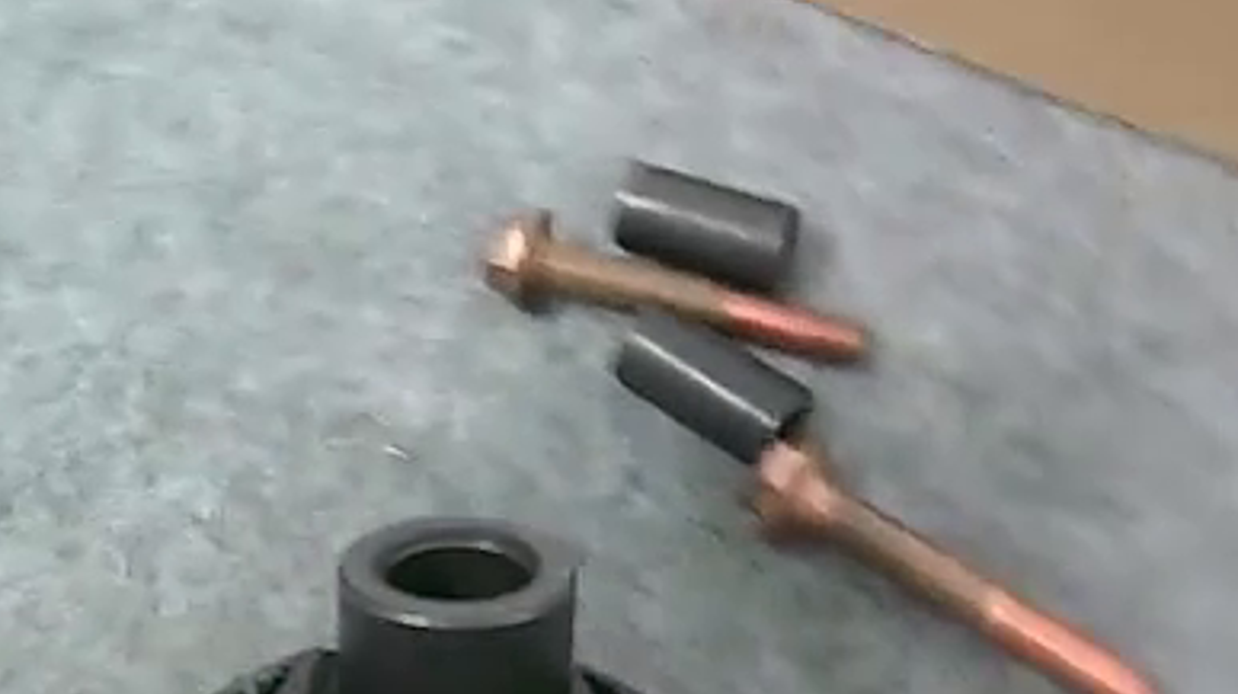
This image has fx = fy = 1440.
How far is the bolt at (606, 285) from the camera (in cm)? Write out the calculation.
Real span ≈ 6.8 cm
Edge pixels: (490, 244), (818, 361)
Span in the image = √((818 - 490)² + (361 - 244)²) = 348 px
Depth = focal length × real span / span in the image = 1440 × 6.8 / 348 = 28.1 cm
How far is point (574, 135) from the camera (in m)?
0.32
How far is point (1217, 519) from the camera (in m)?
0.26
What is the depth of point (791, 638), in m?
0.25
